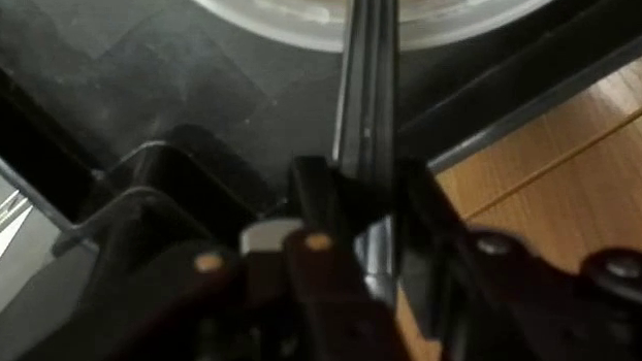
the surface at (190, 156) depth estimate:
9.0 in
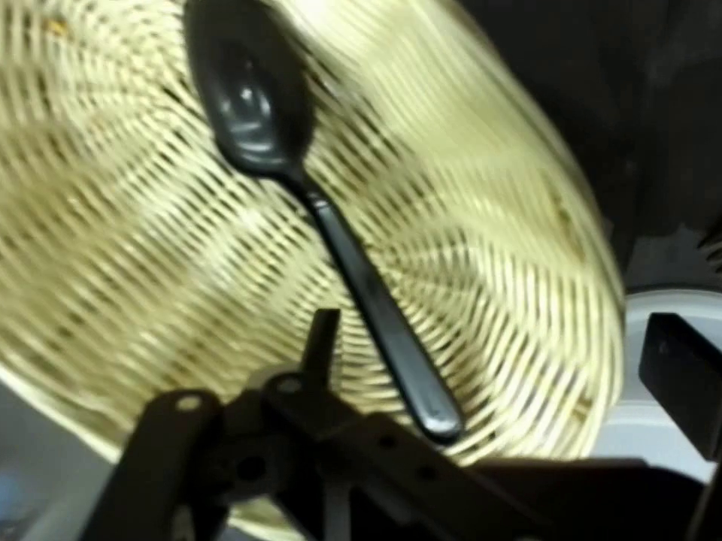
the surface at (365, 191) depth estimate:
7.2 in
